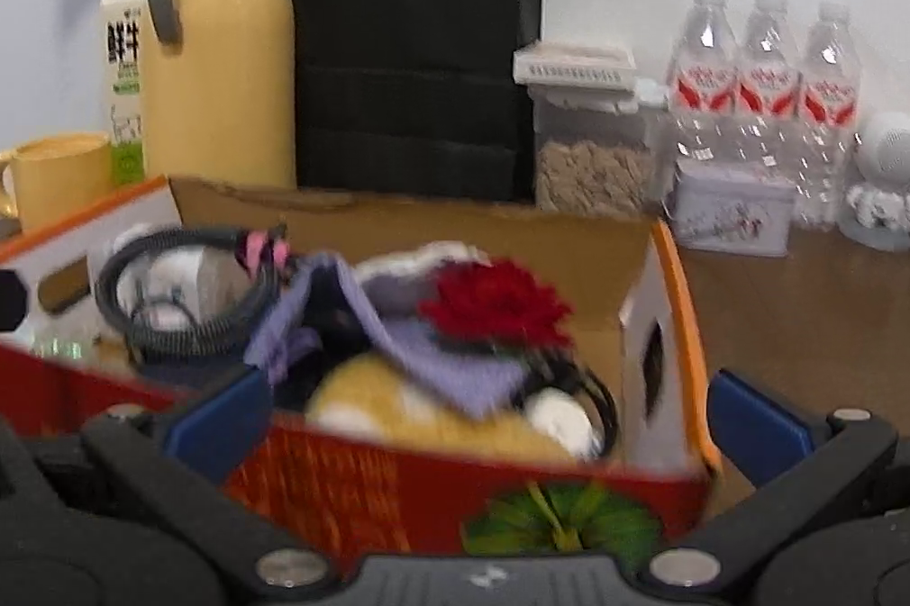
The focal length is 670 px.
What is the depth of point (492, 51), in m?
0.565
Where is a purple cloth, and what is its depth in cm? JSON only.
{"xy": [419, 348], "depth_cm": 23.9}
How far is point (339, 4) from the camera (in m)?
0.599
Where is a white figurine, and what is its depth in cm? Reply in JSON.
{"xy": [887, 176], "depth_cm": 56.7}
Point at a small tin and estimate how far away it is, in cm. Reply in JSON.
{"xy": [734, 208], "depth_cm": 53.6}
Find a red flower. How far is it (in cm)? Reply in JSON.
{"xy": [495, 298], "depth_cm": 24.8}
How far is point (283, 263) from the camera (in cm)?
29.7
